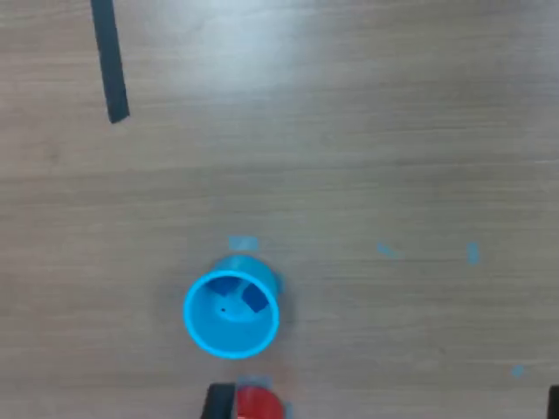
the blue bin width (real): 11.1 cm
